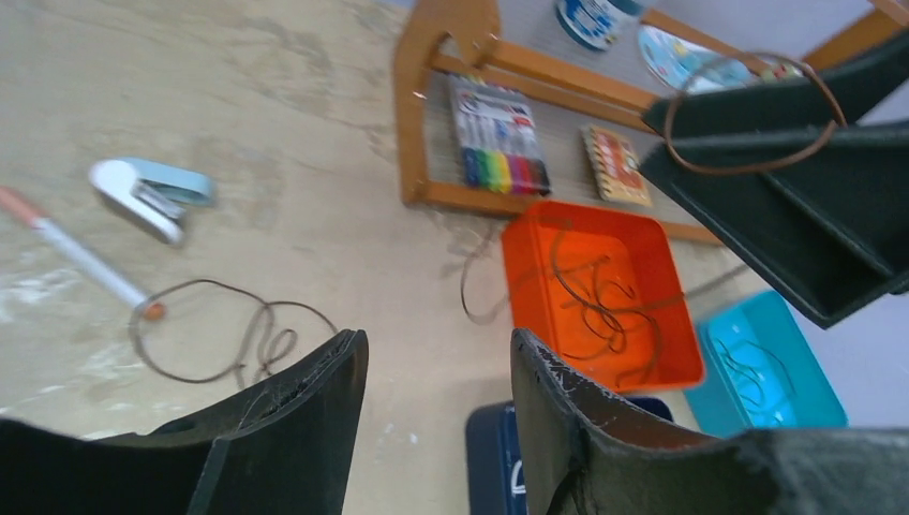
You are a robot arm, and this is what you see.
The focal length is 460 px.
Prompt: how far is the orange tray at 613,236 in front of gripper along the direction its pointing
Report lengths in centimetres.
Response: Roughly 31.2cm

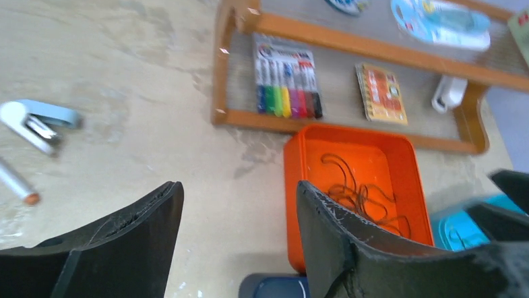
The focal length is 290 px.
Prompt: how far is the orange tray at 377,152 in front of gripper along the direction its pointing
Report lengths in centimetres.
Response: Roughly 21.9cm

